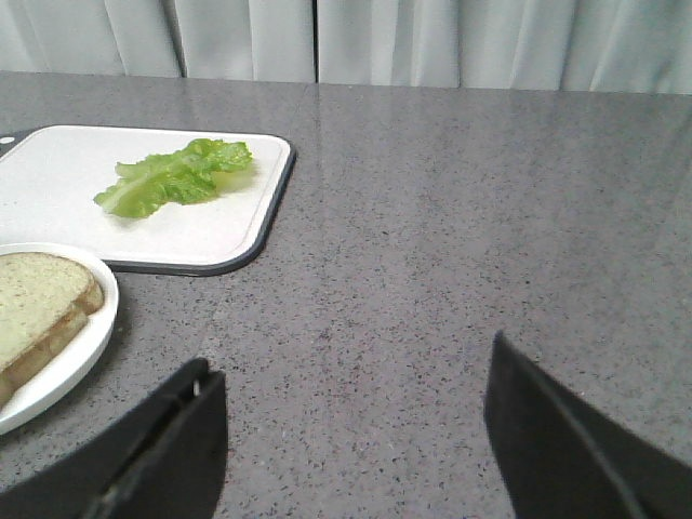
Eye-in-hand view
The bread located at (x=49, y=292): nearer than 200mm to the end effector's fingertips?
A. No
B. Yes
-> A
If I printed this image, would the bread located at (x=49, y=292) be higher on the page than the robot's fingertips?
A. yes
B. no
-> A
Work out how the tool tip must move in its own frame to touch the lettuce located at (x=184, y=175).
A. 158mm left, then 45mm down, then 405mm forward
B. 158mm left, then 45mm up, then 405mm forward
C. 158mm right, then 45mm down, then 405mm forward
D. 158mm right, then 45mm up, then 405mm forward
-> A
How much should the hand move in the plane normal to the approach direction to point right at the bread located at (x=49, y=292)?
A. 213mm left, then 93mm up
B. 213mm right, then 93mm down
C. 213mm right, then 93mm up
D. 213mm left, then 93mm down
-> D
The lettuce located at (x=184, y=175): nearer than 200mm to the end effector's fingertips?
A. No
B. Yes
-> A
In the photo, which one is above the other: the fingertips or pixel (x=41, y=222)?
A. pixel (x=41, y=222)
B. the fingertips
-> A
